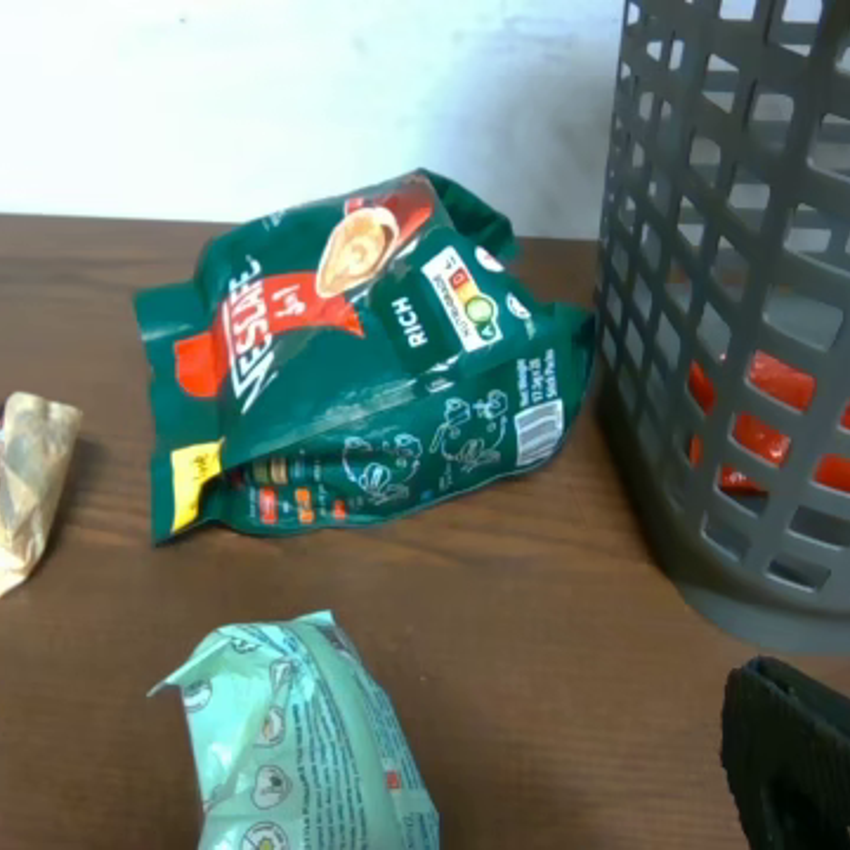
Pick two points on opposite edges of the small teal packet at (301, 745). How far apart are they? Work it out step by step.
True size ≈ 6.1 cm
Edges: (198, 775), (397, 718)
Size in the image = √((397 − 198)² + (775 − 718)²) = 207 px
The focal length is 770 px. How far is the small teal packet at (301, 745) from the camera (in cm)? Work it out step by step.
Depth = focal length × true size ÷ size in the image = 770 × 6.1 ÷ 207 = 22.7 cm
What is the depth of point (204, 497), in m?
0.326
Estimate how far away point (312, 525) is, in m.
0.335
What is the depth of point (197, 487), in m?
0.325
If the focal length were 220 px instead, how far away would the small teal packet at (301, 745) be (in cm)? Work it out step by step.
Depth = focal length × true size ÷ size in the image = 220 × 6.1 ÷ 207 = 6.5 cm
